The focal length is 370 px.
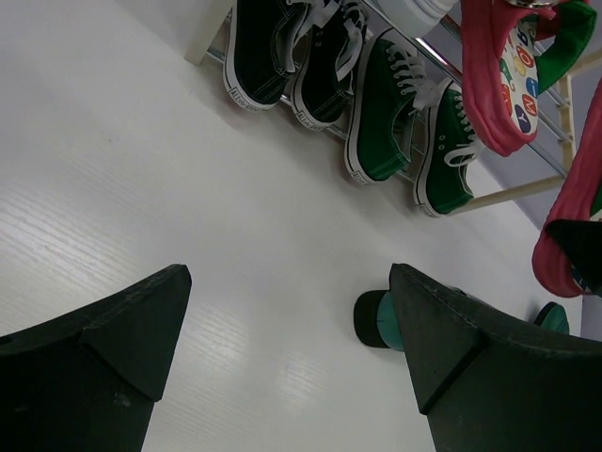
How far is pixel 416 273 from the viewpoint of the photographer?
0.127 m

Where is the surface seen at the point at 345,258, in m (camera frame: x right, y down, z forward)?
(0.055, 0.035, 0.481)

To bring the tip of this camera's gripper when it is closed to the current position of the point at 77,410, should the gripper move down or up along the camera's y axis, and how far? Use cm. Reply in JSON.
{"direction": "down", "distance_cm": 2.2}

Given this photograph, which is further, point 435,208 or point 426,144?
point 426,144

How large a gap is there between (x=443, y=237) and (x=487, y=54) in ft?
1.064

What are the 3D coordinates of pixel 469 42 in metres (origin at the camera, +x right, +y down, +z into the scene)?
(0.160, -0.181, 0.350)

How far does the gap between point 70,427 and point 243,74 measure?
1.162 feet

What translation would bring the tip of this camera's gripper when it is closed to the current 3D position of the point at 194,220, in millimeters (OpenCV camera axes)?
(-107, -27, 229)

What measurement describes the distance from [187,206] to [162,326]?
27.1 centimetres

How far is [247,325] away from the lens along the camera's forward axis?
1.279ft

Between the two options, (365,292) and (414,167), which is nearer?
(365,292)

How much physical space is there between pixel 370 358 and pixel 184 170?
321 mm

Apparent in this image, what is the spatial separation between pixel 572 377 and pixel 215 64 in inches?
17.86

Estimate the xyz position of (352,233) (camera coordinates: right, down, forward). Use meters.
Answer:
(0.065, 0.002, 0.496)

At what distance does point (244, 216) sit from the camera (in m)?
0.411

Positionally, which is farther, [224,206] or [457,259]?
[457,259]

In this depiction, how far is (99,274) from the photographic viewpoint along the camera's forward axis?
1.056 ft

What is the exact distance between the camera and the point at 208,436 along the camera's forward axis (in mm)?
347

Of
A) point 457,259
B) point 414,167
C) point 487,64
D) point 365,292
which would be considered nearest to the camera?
point 487,64

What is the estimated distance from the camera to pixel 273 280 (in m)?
0.417

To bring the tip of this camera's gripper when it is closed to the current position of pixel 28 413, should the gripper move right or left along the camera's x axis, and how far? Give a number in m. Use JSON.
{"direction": "left", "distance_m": 0.043}

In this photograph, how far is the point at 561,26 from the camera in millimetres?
371

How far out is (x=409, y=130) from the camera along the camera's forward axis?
460 millimetres

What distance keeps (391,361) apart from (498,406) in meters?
0.452

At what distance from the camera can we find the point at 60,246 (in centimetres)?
31.0

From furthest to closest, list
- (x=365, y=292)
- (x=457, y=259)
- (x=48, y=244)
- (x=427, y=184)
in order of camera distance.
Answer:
(x=457, y=259) > (x=427, y=184) > (x=365, y=292) > (x=48, y=244)

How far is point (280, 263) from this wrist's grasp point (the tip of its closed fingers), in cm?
27.9
